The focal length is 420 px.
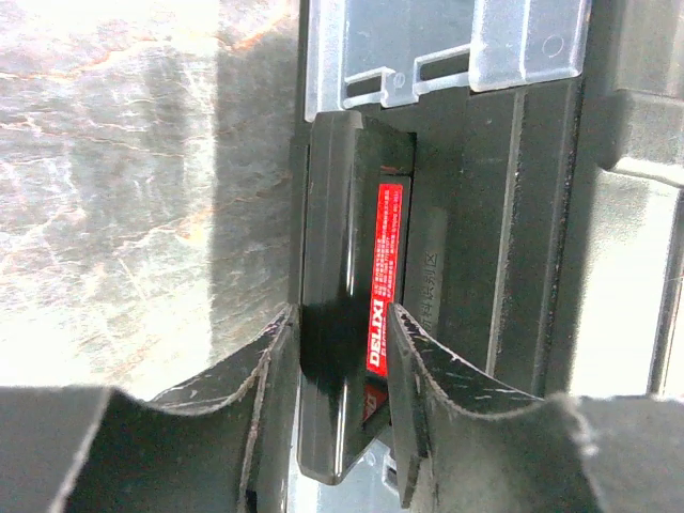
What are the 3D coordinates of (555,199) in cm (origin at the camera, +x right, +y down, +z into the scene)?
(7.5, -2.1, 15.1)

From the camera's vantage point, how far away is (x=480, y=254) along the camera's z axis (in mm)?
170

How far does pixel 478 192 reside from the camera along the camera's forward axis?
6.63 inches

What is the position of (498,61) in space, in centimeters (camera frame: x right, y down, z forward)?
(5.7, -7.4, 15.7)

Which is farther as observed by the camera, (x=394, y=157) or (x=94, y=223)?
(x=94, y=223)

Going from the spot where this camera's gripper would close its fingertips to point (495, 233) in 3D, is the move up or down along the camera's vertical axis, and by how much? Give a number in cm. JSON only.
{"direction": "up", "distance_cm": 2.9}

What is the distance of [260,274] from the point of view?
385 millimetres

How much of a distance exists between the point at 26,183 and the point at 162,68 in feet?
0.39

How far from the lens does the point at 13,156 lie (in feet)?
0.81

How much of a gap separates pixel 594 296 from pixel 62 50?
31.9 centimetres

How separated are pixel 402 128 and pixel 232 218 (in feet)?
0.68

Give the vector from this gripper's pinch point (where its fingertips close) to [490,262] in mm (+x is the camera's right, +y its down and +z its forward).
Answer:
(59, -18, 19)

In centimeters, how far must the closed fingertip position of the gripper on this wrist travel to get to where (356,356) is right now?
1.7

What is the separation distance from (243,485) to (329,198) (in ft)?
0.32

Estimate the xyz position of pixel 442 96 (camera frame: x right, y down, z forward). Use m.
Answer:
(0.040, -0.068, 0.176)

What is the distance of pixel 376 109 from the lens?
0.20 meters

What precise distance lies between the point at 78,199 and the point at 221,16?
178mm

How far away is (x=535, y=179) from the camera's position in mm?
155

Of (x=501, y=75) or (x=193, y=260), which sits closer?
(x=501, y=75)

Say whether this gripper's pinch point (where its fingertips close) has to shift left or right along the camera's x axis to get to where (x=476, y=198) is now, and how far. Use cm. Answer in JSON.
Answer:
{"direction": "right", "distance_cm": 5.4}

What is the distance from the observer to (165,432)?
1.81 inches

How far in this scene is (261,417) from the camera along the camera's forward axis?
3.19 inches

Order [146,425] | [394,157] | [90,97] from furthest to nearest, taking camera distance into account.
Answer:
[90,97] → [394,157] → [146,425]

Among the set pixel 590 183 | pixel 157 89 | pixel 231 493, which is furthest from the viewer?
pixel 157 89

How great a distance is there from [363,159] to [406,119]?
55 mm

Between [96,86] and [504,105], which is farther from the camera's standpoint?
[96,86]

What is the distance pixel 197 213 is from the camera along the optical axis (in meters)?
0.33
